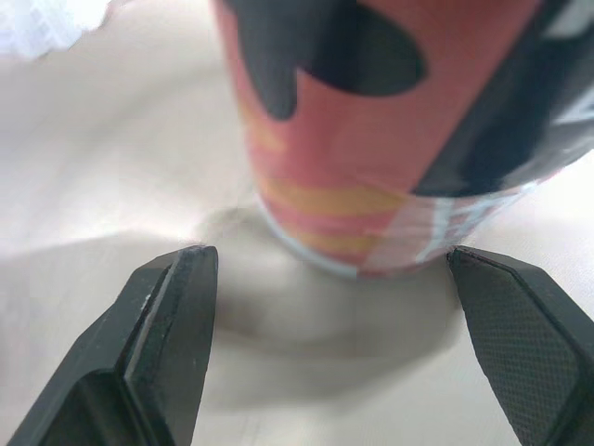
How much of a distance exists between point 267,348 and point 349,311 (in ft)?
0.08

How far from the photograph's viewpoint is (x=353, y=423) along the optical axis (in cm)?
8.7

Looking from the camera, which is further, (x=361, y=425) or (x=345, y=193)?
(x=361, y=425)

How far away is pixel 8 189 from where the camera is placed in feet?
0.35

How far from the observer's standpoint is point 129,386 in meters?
0.06

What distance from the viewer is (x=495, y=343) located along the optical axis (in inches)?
3.09

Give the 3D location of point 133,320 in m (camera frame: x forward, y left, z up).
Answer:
(0.062, 0.029, -0.016)

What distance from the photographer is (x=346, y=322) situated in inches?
3.74

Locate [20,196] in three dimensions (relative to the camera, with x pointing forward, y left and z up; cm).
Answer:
(10.6, 8.3, 0.9)

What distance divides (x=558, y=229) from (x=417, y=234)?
0.194 feet

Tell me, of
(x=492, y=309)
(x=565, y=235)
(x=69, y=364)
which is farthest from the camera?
(x=565, y=235)

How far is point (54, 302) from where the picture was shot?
9.8 centimetres

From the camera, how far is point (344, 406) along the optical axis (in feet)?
0.29

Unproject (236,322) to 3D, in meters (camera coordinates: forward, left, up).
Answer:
(0.096, 0.017, -0.025)

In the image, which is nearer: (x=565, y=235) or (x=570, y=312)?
(x=570, y=312)

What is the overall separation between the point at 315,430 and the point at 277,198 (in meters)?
0.06

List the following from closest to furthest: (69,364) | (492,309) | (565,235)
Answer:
(69,364) → (492,309) → (565,235)

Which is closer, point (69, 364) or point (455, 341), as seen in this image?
point (69, 364)

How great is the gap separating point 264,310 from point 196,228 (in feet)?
0.10

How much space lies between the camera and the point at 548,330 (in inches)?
2.45

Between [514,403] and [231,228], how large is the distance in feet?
0.26

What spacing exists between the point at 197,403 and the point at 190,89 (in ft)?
0.31

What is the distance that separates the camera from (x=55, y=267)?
3.95 inches
